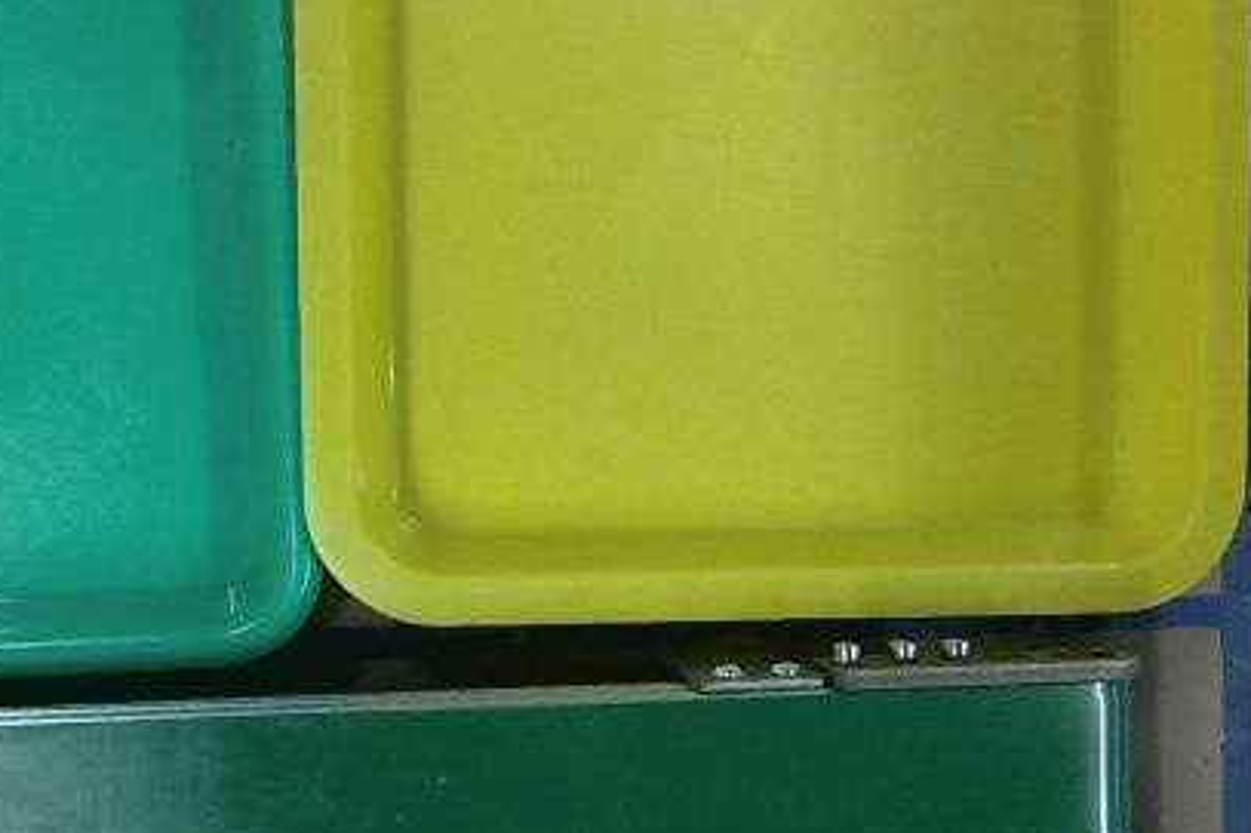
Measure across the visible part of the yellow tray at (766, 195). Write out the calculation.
True span ≈ 26.5 cm
Opposite edges: (299, 210), (1249, 210)
Span in pixels = 1249 − 299 = 950 px
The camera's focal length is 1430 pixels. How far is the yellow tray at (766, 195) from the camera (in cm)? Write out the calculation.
Distance from the camera = focal length × true span ÷ span in pixels = 1430 × 26.5 ÷ 950 = 39.9 cm
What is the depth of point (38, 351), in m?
0.41
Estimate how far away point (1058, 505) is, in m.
0.43
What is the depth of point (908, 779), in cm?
36.2
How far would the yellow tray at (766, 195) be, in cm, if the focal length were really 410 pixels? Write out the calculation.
Distance from the camera = focal length × true span ÷ span in pixels = 410 × 26.5 ÷ 950 = 11.4 cm
